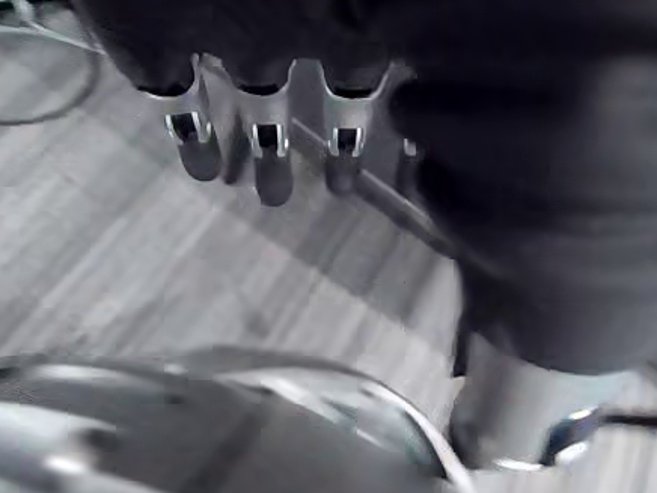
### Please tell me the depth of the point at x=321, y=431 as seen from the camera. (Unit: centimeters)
Approximately 18.9 centimeters.

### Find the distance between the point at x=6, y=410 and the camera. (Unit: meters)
Approximately 0.151 meters.

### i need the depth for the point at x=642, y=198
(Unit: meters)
Approximately 0.074 meters.

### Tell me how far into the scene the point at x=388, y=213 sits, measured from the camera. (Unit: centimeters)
Approximately 69.0 centimeters.

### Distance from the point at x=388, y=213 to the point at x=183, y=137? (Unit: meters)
Approximately 0.534 meters.

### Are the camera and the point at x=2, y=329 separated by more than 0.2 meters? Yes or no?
Yes.

